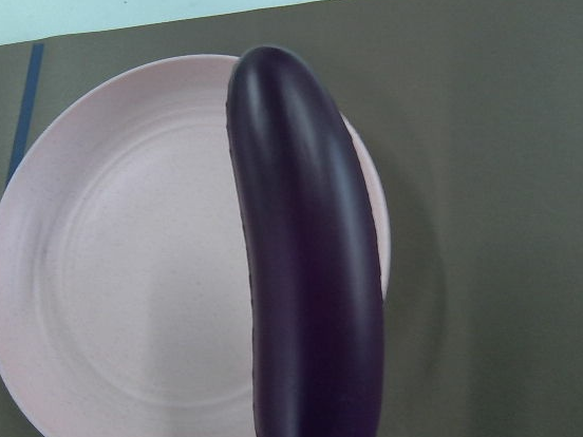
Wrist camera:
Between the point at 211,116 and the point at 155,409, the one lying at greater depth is the point at 211,116.
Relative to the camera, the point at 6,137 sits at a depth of 35.5 centimetres.
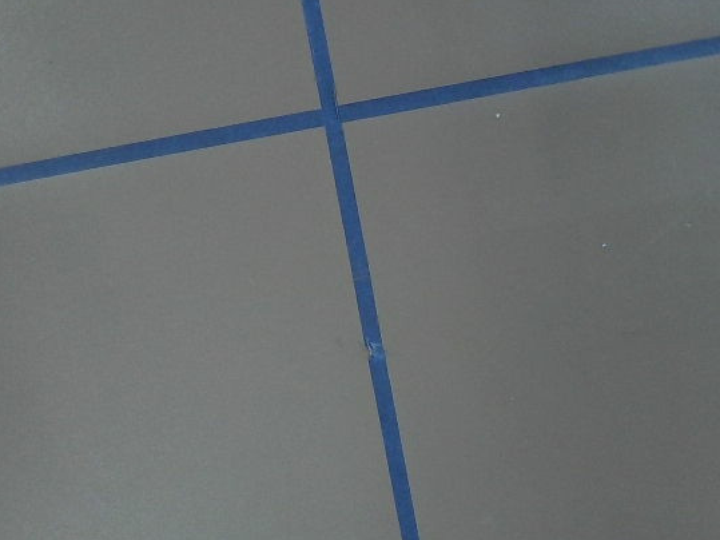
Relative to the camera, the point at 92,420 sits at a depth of 36.3 centimetres.
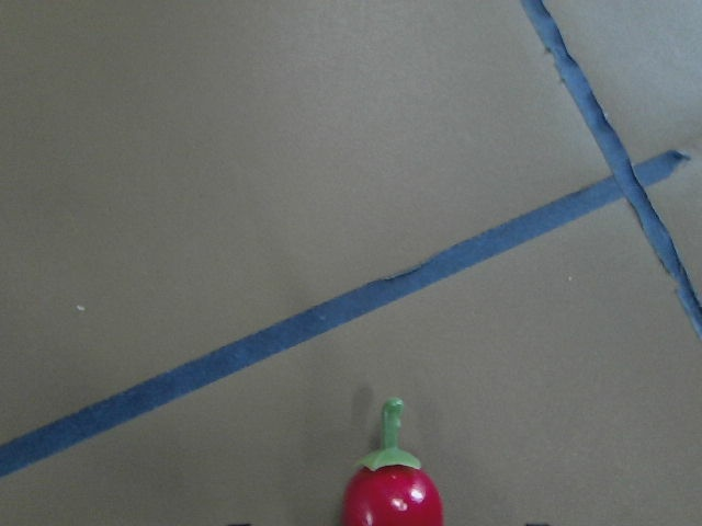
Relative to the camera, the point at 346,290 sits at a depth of 18.9 centimetres.
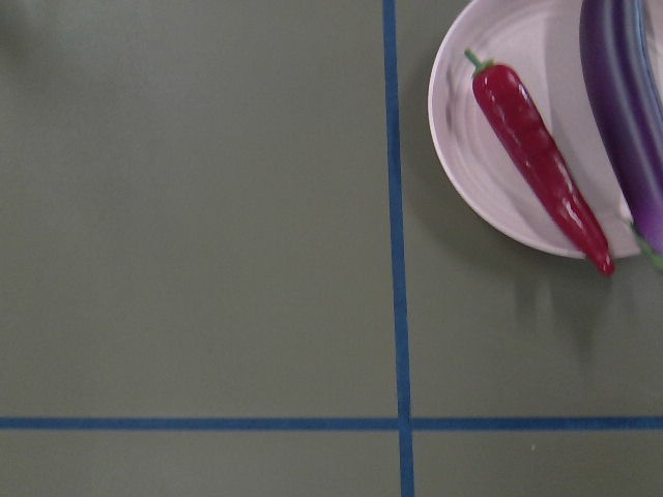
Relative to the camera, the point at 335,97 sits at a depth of 39.1 centimetres.
